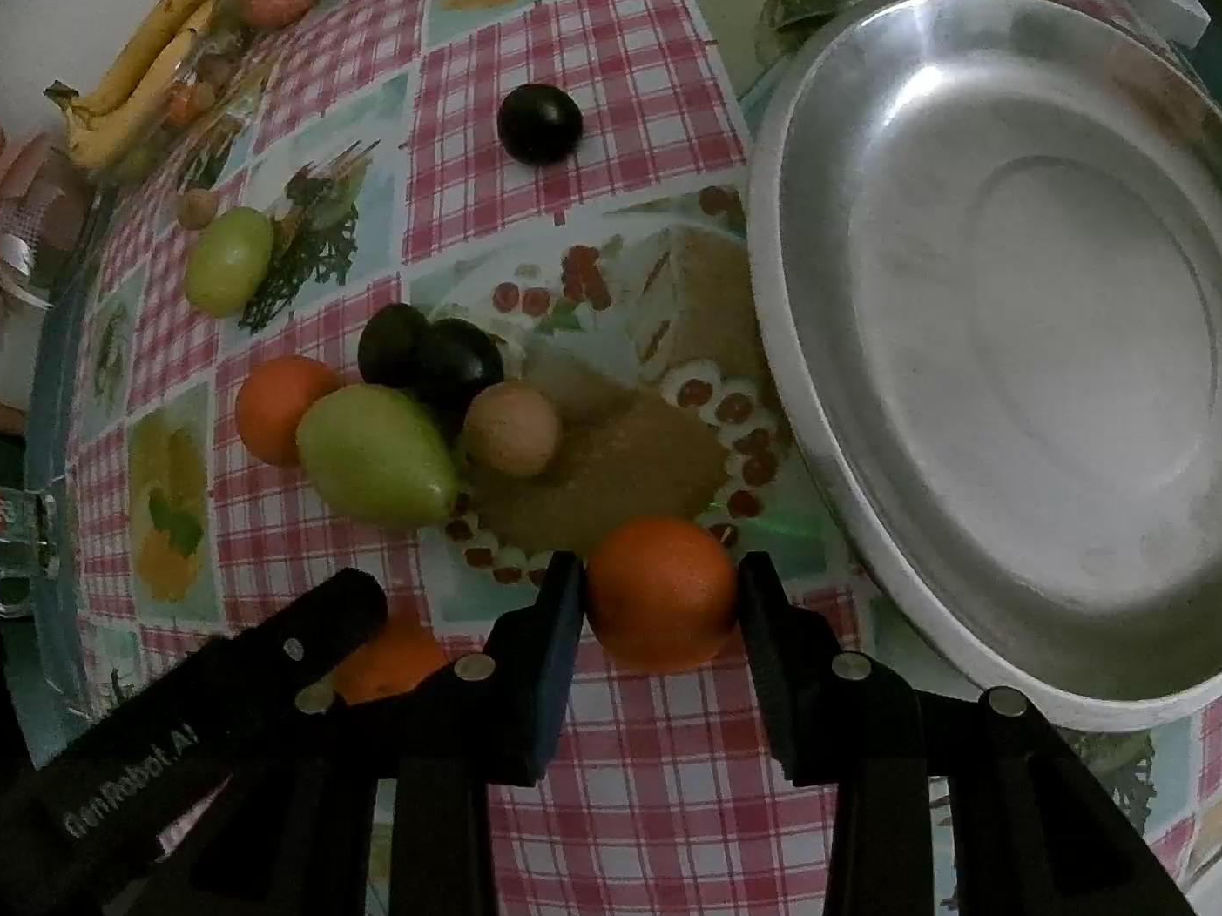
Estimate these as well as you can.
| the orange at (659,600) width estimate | 3.2cm |
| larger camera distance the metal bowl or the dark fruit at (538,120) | The dark fruit |
